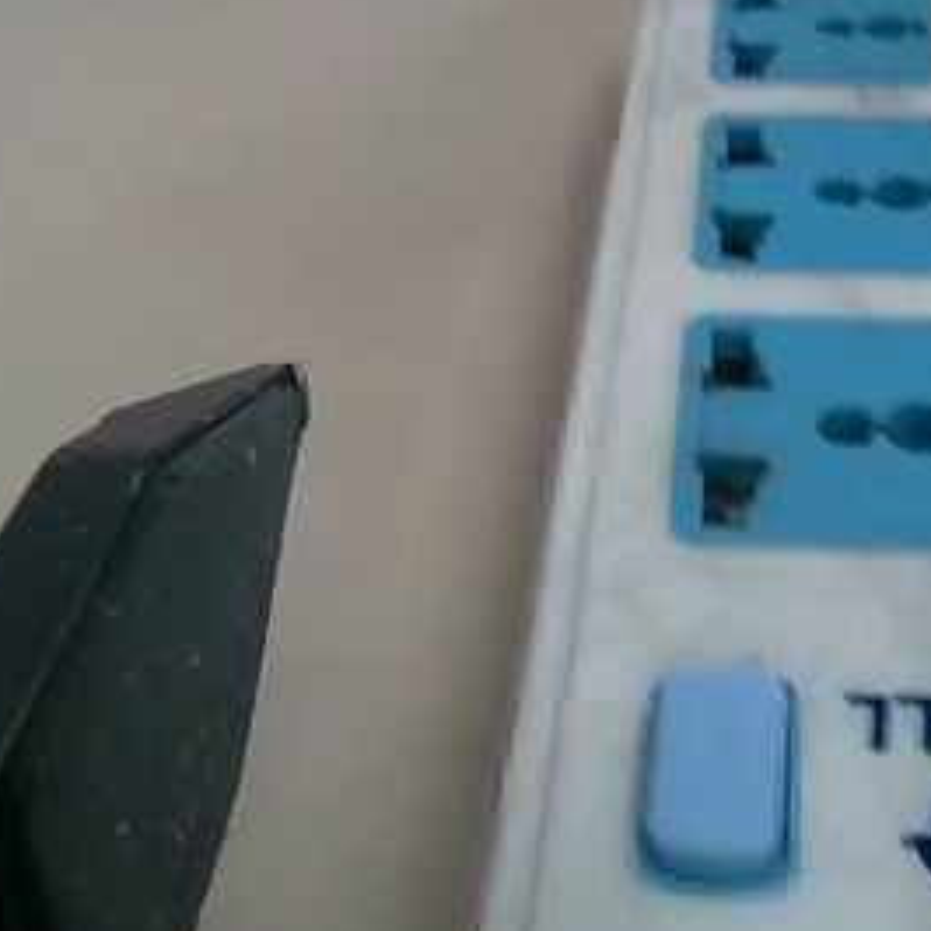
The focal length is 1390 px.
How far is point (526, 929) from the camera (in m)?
0.100
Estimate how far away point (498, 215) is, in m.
0.221
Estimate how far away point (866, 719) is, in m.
0.110
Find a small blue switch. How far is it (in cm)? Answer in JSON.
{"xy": [715, 799], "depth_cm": 10.3}
